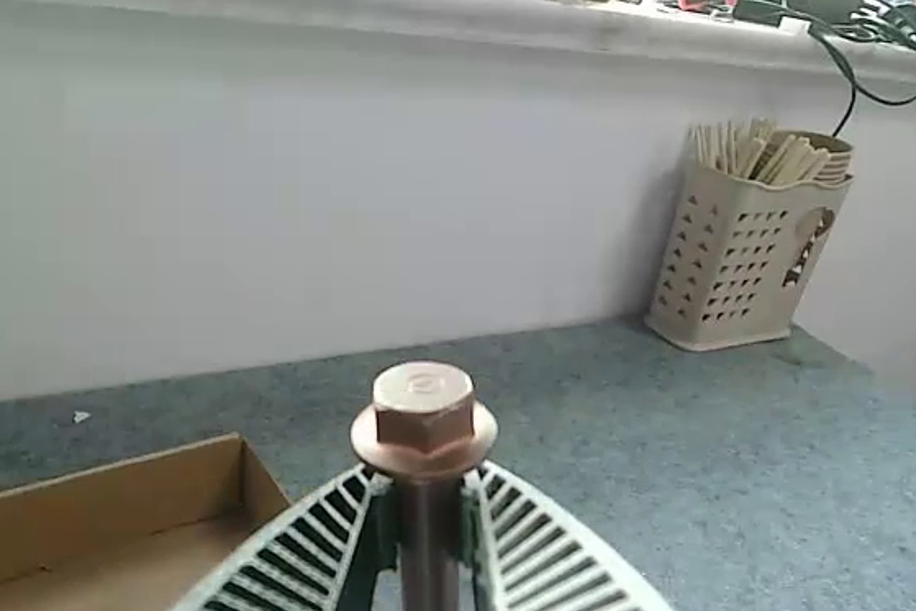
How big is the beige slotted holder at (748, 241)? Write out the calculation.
True size ≈ 15.4 cm
Edges: (720, 348), (766, 186)
Apparent size = √((766 - 720)² + (348 - 186)²) = 168 px
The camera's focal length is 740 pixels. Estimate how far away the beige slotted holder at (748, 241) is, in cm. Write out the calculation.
Depth = focal length × true size / apparent size = 740 × 15.4 / 168 = 67.8 cm
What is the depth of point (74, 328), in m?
0.47
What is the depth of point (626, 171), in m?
0.62
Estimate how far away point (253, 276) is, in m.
0.51
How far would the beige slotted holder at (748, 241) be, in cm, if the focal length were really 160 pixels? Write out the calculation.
Depth = focal length × true size / apparent size = 160 × 15.4 / 168 = 14.7 cm
